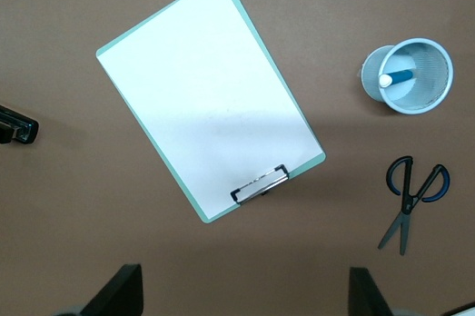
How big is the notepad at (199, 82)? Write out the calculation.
Physical size: about 30.5 cm
Opposite edges: (159, 12), (262, 192)
Size in the image = sqrt((262 - 159)^2 + (192 - 12)^2) = 207 px
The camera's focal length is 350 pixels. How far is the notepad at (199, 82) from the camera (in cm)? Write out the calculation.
Depth = focal length * physical size / size in the image = 350 * 30.5 / 207 = 51.6 cm
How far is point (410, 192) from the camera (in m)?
0.549
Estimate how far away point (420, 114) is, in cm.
52.5
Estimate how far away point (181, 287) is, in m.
0.591
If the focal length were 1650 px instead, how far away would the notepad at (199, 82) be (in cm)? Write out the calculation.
Depth = focal length * physical size / size in the image = 1650 * 30.5 / 207 = 243.1 cm
